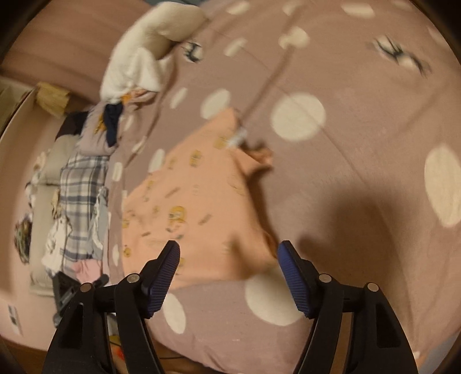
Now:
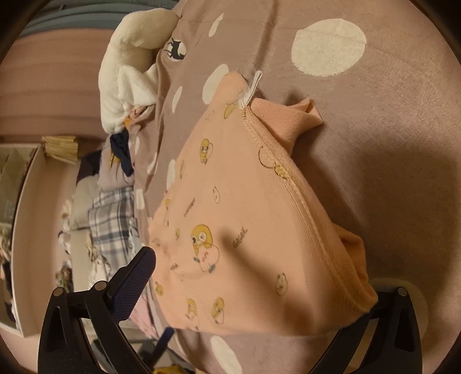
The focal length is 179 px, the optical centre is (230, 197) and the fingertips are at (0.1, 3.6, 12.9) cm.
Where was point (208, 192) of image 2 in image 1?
[190, 186]
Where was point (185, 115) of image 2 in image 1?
[182, 116]
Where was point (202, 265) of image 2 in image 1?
[172, 234]
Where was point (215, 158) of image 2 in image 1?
[202, 167]
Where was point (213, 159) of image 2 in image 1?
[200, 167]
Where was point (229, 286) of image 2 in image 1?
[191, 250]
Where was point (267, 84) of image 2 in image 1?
[250, 127]
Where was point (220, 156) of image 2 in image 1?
[207, 168]
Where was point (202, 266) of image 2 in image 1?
[172, 235]
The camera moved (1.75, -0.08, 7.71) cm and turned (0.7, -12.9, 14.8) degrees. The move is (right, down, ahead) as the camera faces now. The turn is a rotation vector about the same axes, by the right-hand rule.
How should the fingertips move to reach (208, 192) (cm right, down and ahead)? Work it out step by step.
In image 1: (190, 186)
Lens distortion: small
With the camera's turn undone = (190, 186) rotated by (-0.7, 12.9, -14.8) degrees = (229, 194)
Disparity in x = 229 - 208 = 21 px
Pixels from centre = 229 - 230 = -1 px
Depth = (focal length * move right - pixels from centre * move ahead) / disparity = (179 * 1.75 - (-1) * 7.71) / 21 = (313.25 - (-7.71)) / 21 = 320.96 / 21 = 15.3 cm
Right of the camera = (x - centre x) * depth / focal length = (208 - 230) * 15.3 / 179 = -1.9 cm
Down from the camera = (y - centre y) * depth / focal length = (192 - 197) * 15.3 / 179 = -0.4 cm
Offset = (right, down, depth) - fingertips = (-1.9, -0.4, 15.3) - (0.1, 3.6, 12.9) = (-2.0, -4.0, 2.4) cm
Between the fingers? no
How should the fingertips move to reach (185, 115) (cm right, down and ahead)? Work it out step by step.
In image 1: (182, 116)
Lens distortion: too large to triangulate
Estimated depth: about 27.4 cm
Right of the camera: about -7.6 cm
Down from the camera: about -14.1 cm
Offset = (right, down, depth) - fingertips = (-7.6, -14.1, 27.4) - (0.1, 3.6, 12.9) = (-7.7, -17.7, 14.5) cm
Between the fingers? no
